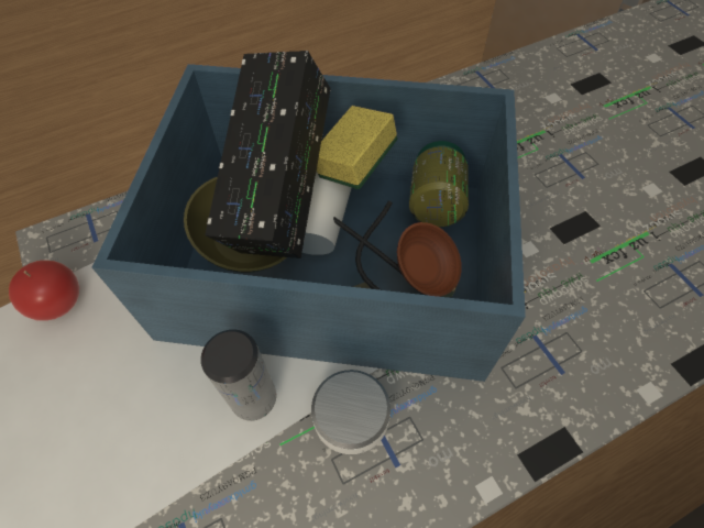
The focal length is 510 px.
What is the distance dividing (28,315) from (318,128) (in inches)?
15.90

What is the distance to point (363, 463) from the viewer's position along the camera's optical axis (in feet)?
1.79

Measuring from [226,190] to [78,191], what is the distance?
1308 millimetres

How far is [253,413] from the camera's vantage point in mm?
544

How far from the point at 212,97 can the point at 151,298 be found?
29.0 centimetres

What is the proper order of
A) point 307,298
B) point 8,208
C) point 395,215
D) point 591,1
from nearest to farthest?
point 307,298
point 395,215
point 591,1
point 8,208

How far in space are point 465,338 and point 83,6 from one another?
2329 mm

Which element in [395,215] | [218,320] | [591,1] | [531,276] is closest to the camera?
[218,320]

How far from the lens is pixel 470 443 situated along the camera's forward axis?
556 mm

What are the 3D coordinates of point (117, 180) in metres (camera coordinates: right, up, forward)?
(-0.740, 0.262, 1.608)

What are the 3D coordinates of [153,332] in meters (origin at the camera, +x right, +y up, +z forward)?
(-0.234, -0.081, 0.601)

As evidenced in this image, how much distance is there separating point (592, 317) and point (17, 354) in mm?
705

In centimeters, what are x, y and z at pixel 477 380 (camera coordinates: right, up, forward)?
(14.6, -13.4, 59.0)

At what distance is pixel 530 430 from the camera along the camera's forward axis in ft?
1.85

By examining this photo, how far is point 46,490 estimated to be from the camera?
53.5 centimetres

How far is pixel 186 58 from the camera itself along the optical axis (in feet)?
6.32

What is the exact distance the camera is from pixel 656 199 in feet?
2.40

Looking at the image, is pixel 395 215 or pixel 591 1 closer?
pixel 395 215

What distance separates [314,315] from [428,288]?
156 millimetres

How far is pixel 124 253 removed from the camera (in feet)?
1.69

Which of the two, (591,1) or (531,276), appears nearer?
(531,276)

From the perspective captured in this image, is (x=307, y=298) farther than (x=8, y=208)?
No

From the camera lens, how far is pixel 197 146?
0.67 m
